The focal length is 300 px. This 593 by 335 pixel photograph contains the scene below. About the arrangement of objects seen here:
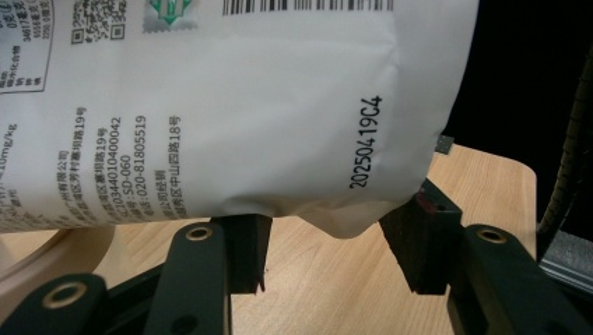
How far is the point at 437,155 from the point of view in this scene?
330 millimetres

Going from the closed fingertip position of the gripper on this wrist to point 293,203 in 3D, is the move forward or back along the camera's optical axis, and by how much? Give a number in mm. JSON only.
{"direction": "back", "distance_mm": 42}

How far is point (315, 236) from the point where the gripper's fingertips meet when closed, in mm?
122

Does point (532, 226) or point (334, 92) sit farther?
point (532, 226)

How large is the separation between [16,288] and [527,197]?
34.3cm

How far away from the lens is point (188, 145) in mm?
62

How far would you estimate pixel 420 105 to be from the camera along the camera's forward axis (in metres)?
0.063

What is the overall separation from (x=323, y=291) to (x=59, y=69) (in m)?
0.171

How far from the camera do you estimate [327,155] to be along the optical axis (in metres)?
0.064

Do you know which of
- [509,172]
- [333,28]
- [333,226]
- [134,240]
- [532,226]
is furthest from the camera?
[509,172]

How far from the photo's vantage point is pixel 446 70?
0.202 feet

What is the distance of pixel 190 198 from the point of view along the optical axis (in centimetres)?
6.6

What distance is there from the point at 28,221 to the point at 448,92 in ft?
0.314

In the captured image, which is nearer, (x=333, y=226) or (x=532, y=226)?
(x=333, y=226)

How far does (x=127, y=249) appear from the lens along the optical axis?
213mm

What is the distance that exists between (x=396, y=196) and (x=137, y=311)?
0.063 metres

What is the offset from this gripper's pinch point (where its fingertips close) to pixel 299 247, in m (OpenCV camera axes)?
(-0.007, 0.050, 0.103)

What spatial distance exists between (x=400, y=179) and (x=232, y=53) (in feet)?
0.152

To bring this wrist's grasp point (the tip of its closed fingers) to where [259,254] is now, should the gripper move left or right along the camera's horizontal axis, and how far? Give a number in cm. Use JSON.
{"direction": "left", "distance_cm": 1.9}

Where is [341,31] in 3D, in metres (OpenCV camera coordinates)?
(0.009, -0.027, 0.060)

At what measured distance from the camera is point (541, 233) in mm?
229

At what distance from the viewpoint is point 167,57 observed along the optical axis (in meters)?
0.063

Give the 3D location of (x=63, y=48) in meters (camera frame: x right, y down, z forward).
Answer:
(-0.050, -0.026, 0.065)

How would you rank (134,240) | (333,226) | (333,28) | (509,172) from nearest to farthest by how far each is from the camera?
(333,28), (333,226), (134,240), (509,172)

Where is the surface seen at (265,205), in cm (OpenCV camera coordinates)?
(-0.8, 0.9, 7.2)

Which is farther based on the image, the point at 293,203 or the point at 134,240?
the point at 134,240

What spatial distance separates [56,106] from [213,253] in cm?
4.5
